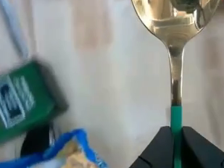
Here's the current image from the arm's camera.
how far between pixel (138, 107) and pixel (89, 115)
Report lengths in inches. 2.1 inches
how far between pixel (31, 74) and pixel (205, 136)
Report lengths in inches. 7.2 inches
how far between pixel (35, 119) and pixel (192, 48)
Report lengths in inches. 6.8 inches
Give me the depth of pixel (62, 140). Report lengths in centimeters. 22.1 centimeters
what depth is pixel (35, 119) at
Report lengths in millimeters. 242 millimeters
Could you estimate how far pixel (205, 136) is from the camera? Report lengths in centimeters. 22.5 centimeters
